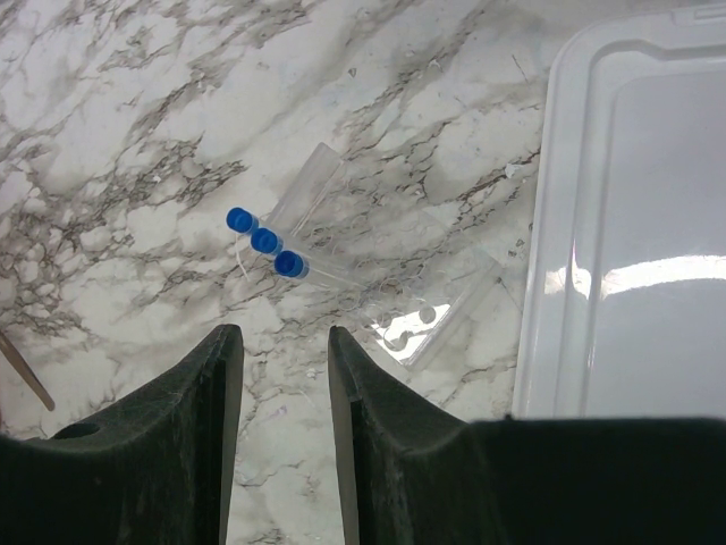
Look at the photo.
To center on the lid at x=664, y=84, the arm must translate right.
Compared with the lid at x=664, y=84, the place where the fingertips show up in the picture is lower.
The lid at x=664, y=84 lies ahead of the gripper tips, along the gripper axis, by 162 mm.
